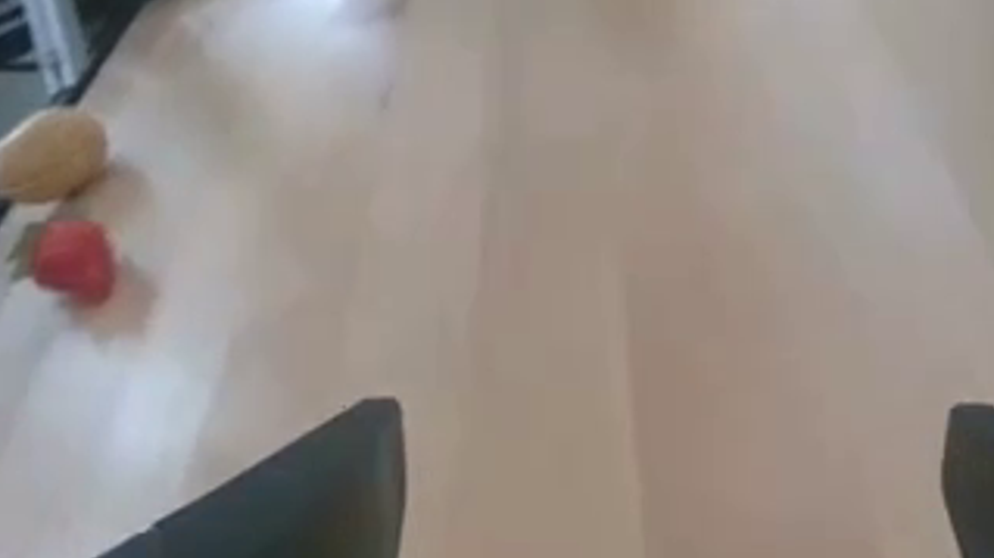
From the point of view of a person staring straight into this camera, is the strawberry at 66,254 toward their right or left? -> right
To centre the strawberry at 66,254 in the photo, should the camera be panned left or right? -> left
